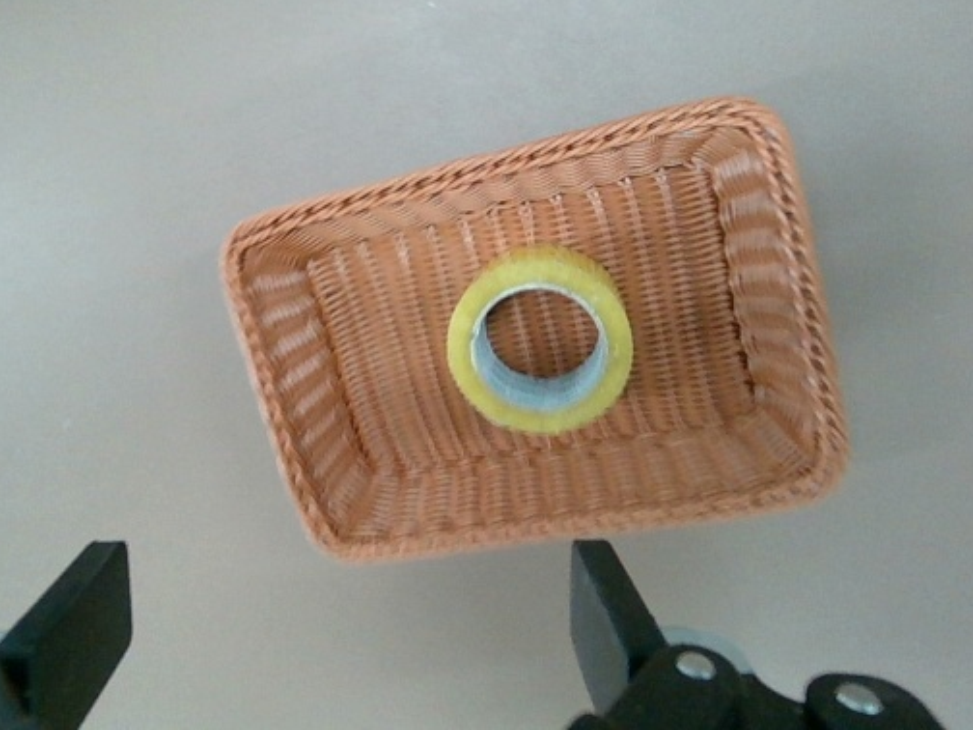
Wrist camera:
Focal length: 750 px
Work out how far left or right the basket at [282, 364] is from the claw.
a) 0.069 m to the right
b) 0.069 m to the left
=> b
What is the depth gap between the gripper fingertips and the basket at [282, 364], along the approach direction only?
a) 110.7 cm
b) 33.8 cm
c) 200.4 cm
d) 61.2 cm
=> b
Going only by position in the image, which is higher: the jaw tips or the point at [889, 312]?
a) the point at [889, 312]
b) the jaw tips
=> a
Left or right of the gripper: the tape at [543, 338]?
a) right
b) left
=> a
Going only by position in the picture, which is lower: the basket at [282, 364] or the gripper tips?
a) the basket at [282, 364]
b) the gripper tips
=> b
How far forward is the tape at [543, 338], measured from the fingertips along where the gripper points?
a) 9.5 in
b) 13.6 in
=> b
